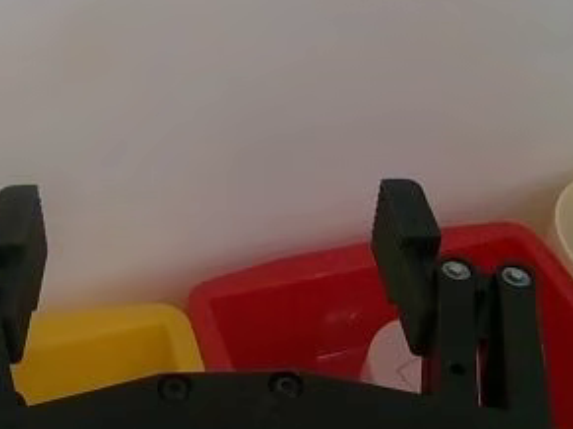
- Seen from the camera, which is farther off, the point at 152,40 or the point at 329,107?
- the point at 329,107
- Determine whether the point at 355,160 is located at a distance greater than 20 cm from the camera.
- yes
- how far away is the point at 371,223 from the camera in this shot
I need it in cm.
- 41.6 cm
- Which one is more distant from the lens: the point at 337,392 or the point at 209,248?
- the point at 209,248
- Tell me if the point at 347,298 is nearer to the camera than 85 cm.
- yes
